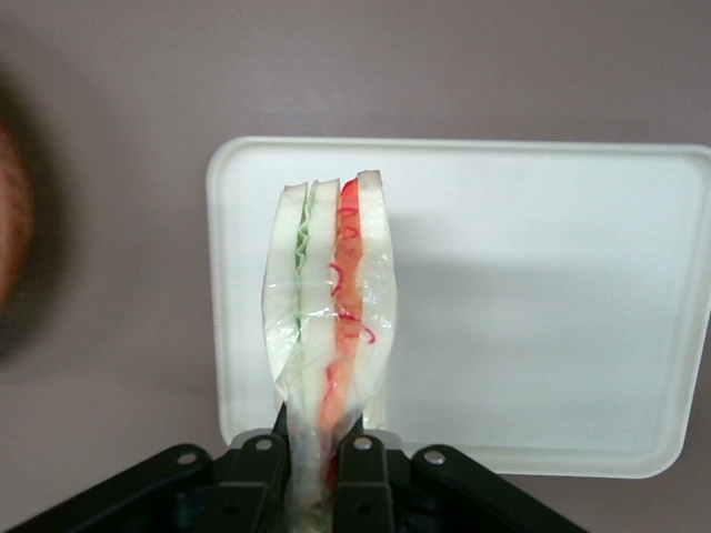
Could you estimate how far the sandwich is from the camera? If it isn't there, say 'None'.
0.154 metres
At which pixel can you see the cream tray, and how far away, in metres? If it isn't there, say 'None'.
column 533, row 299, 0.337 metres
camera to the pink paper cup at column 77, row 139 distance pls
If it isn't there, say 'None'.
None
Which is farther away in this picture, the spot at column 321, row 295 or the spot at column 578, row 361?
the spot at column 578, row 361
